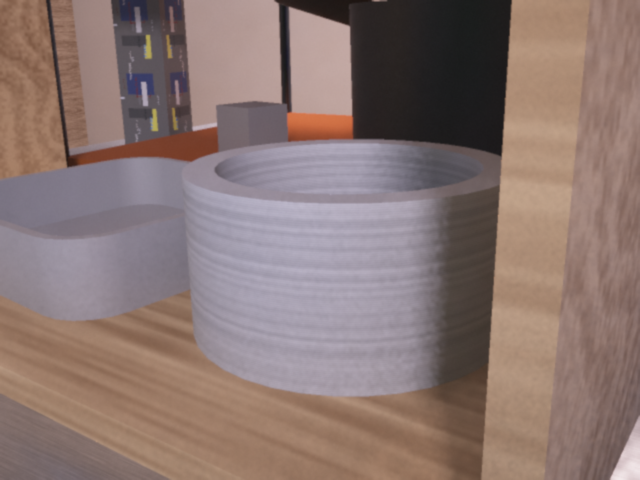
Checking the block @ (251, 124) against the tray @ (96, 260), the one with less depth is the tray.
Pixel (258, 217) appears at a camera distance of 156mm.
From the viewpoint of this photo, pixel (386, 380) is 163mm away.
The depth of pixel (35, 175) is 298mm.
